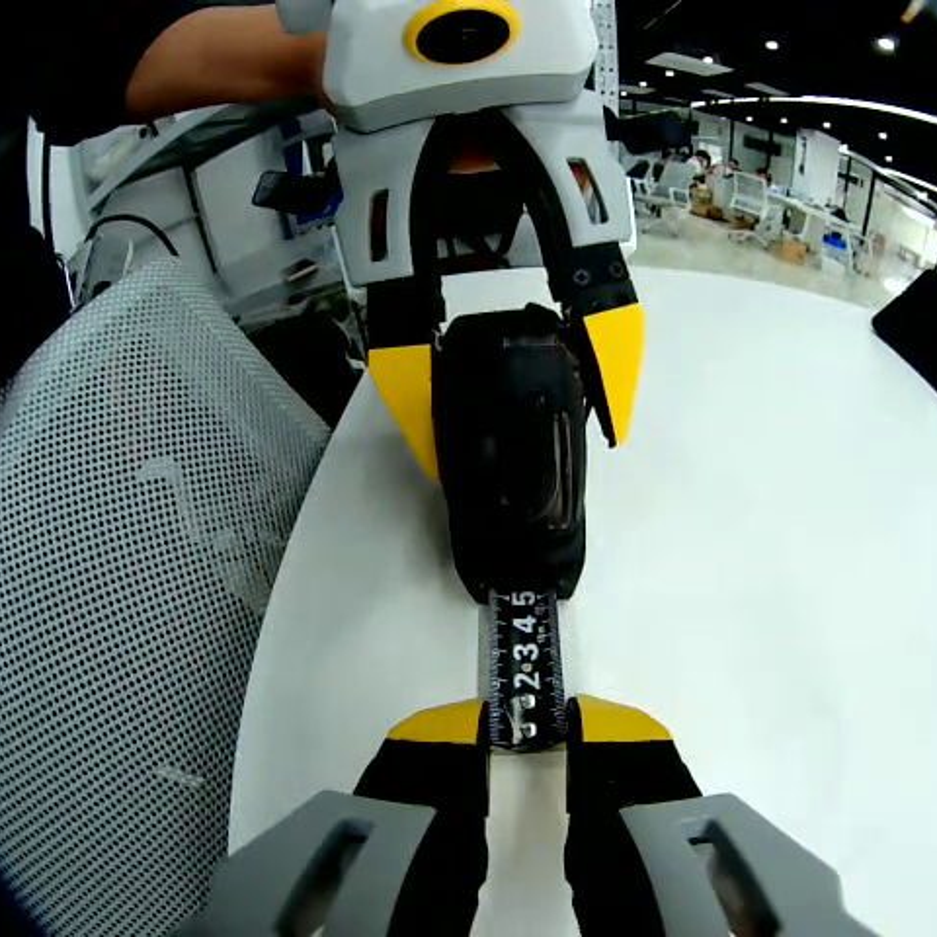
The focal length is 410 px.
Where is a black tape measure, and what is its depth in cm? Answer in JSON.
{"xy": [528, 674], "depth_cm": 12.0}
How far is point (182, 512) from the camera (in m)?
0.149
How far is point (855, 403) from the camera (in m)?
0.229
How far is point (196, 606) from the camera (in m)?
0.141
